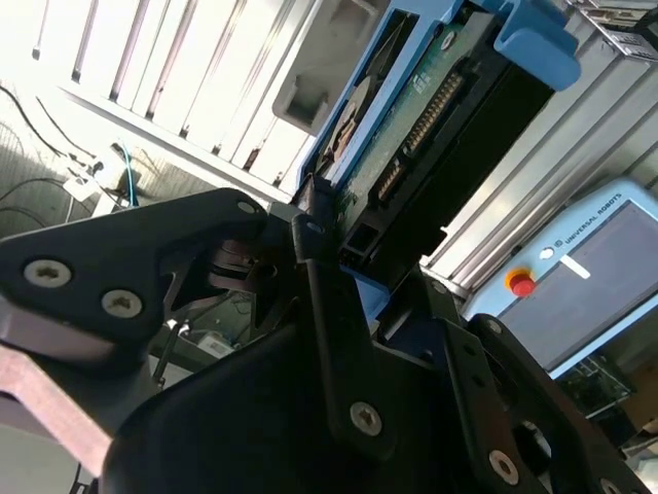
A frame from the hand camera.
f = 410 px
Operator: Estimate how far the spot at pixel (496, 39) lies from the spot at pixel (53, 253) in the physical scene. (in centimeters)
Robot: 10.1
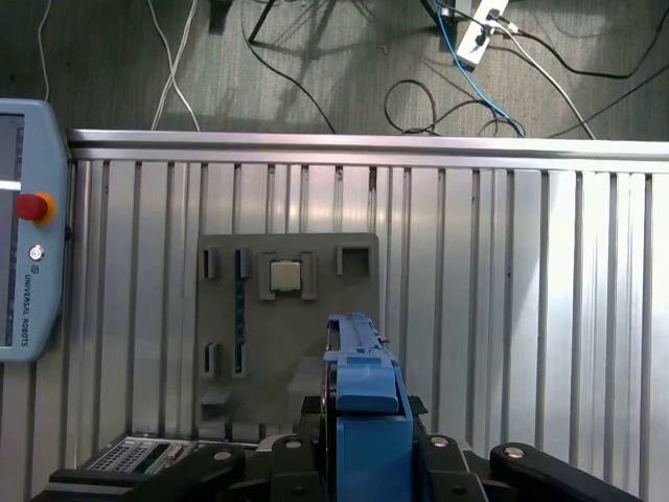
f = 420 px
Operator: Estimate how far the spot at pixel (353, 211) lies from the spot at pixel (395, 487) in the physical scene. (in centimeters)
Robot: 38.8
